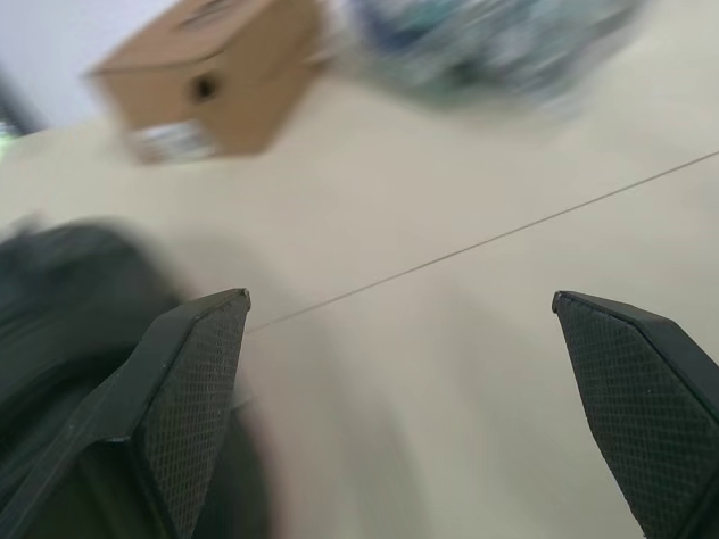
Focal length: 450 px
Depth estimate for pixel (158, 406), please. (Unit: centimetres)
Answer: 6.0 centimetres
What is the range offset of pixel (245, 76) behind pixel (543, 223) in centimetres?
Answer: 12.4 centimetres
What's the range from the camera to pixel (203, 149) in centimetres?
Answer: 37.4 centimetres
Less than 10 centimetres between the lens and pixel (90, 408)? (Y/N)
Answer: Y
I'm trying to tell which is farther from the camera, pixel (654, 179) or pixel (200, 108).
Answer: Pixel (200, 108)
